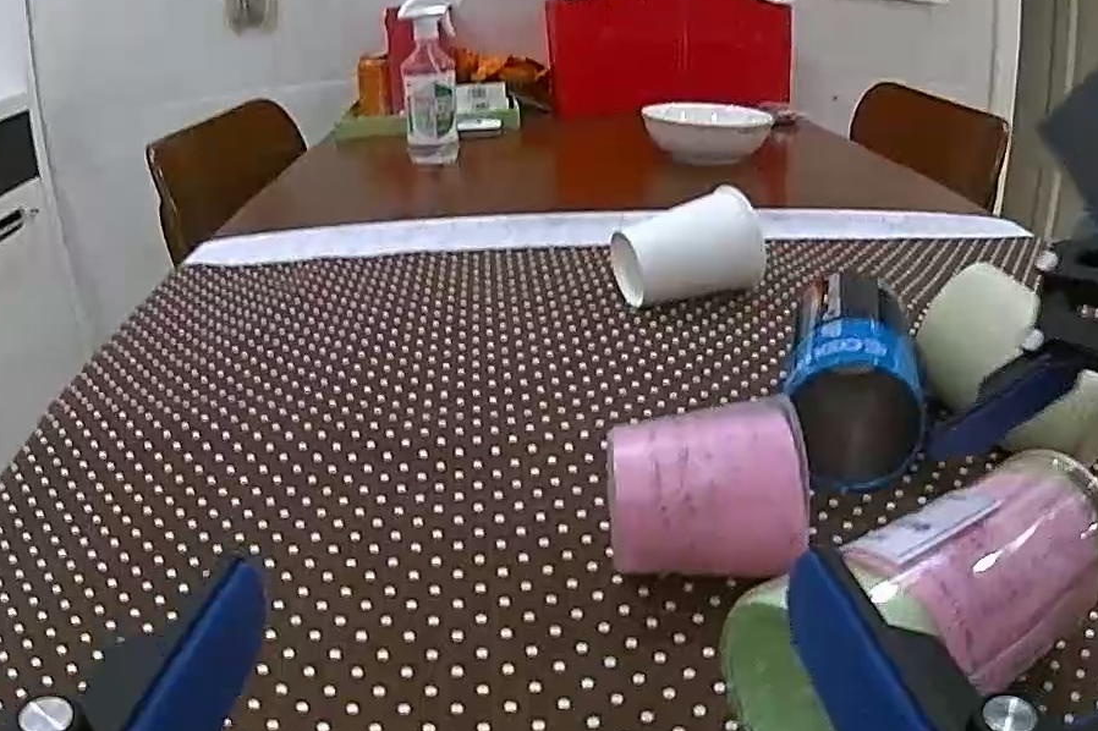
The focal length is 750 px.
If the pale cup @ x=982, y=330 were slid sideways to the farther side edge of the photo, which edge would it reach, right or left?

left

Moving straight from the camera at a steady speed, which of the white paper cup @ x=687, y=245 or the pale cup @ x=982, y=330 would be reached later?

the white paper cup

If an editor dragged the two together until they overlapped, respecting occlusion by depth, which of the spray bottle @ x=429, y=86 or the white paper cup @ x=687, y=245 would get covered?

the spray bottle

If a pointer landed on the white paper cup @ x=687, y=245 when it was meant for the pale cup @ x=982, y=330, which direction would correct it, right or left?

right

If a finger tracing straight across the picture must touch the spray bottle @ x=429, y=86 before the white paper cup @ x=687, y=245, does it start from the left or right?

left

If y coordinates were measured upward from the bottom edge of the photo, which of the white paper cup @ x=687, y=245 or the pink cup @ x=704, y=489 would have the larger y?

the white paper cup

